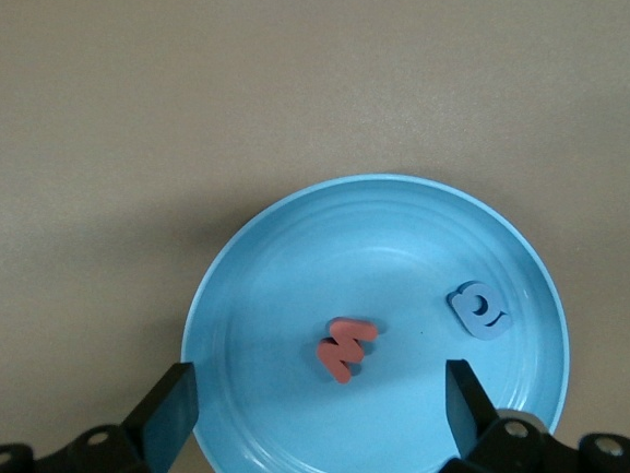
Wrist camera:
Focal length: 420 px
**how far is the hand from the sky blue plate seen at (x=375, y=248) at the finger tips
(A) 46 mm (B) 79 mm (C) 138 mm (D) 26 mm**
B

